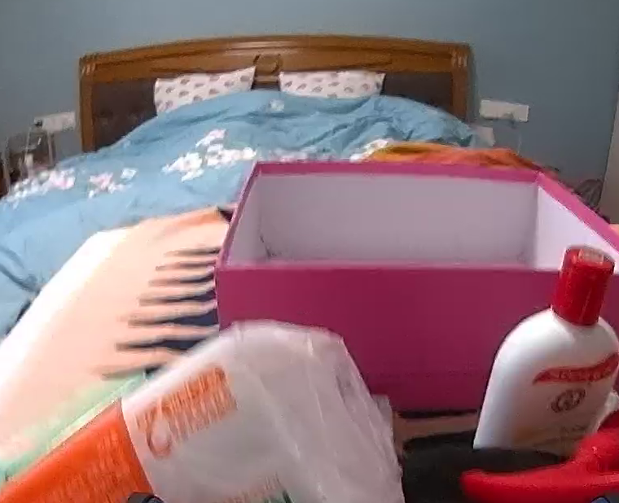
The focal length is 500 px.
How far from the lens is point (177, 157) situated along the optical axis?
151.0 cm

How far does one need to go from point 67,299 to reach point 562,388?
45.7 cm

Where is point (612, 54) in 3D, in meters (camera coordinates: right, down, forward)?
(1.461, -1.090, 2.091)

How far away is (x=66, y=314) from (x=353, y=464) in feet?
1.346

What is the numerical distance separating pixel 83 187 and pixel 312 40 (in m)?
1.213

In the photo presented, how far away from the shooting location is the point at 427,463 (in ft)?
0.600

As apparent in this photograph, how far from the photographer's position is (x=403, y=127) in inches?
68.14

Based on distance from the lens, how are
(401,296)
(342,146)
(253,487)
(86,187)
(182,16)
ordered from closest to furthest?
(253,487)
(401,296)
(86,187)
(342,146)
(182,16)

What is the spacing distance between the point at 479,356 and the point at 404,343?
0.051 m

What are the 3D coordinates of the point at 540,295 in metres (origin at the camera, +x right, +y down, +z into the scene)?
(0.139, 0.023, 0.280)

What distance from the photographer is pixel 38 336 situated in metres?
0.411

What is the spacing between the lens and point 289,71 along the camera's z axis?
2.110 metres

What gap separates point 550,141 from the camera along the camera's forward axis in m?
2.286

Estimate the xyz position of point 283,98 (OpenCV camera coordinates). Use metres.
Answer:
(-0.106, -0.577, 1.822)

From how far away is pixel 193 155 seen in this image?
4.754 feet

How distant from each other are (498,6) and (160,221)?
6.808 feet

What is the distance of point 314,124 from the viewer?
172.7cm

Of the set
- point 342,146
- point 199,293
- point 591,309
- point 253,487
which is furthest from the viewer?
point 342,146

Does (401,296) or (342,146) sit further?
(342,146)

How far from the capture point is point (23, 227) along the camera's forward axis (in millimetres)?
901

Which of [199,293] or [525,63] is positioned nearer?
[199,293]

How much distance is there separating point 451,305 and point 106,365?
0.261 metres

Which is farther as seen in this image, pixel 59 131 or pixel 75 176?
pixel 59 131
